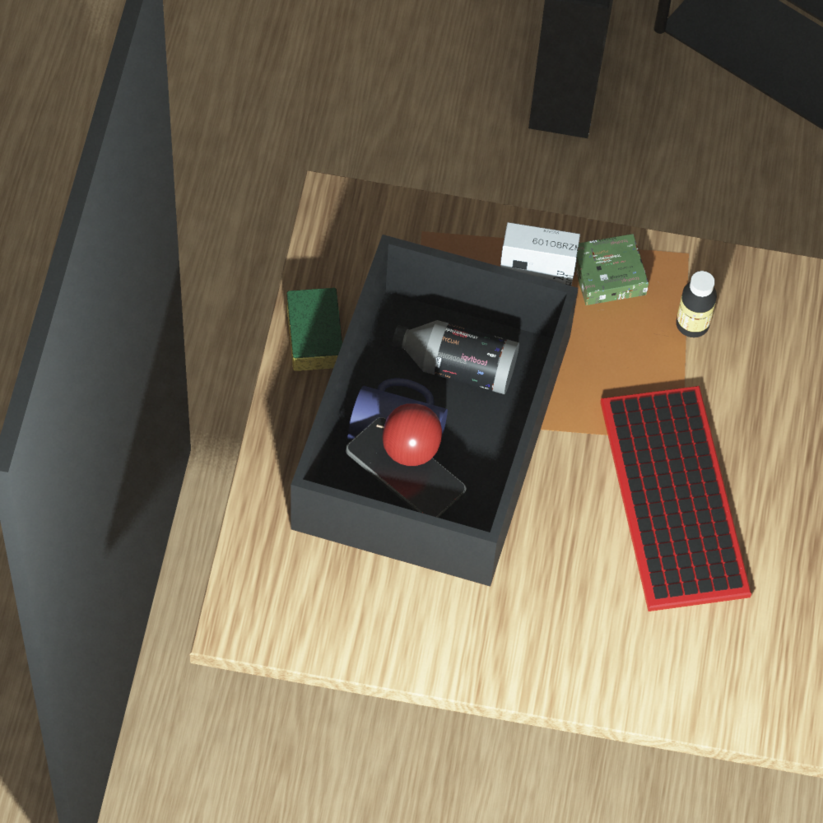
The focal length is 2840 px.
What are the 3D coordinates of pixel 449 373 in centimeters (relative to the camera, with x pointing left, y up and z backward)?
(-4.9, 4.9, -362.0)

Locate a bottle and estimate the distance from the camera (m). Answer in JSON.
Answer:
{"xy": [460, 354], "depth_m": 3.605}

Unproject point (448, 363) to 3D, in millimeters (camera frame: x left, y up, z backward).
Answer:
(-47, 61, -3611)

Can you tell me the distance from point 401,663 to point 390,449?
262 mm

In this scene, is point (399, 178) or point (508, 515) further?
point (399, 178)

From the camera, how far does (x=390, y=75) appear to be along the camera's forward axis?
497.2 cm

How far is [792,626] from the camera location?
138.18 inches

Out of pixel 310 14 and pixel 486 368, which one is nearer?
pixel 486 368

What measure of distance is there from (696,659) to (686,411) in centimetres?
34.0

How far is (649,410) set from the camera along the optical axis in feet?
11.92

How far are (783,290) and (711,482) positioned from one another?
0.32m

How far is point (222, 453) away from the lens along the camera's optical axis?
15.062ft

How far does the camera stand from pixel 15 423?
3.13 meters

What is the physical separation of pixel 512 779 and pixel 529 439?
1.00 m

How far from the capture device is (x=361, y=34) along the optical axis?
197.36 inches

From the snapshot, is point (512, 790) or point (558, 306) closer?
point (558, 306)

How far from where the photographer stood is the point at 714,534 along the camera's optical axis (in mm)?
3552

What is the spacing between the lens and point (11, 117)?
4899 mm

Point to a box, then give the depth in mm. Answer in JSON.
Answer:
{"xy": [610, 270], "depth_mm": 3718}
